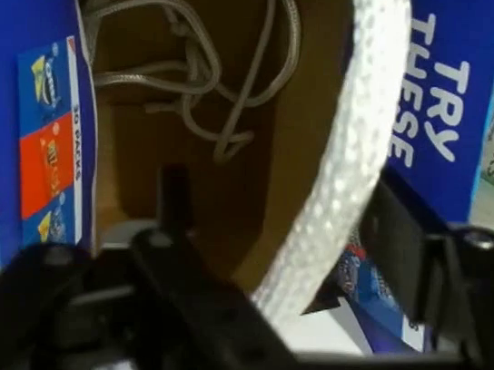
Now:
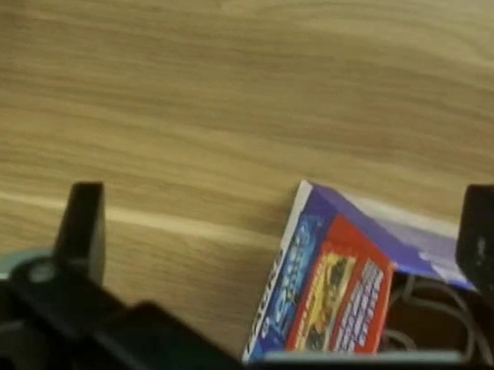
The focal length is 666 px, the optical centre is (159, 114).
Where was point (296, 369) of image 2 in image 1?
on the gripper
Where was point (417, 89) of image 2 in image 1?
out of view
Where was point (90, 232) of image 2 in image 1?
on the gripper
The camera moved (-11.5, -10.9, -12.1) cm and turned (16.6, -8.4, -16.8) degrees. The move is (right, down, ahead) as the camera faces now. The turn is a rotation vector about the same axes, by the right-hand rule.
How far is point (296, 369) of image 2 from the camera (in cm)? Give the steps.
Match in image 1: it moves with the camera, so can't triangulate
Depth by eye ≈ 9.5 cm
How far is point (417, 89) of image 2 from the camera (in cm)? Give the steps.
Match in image 1: out of view, so can't triangulate
Depth by eye ≈ 52.2 cm
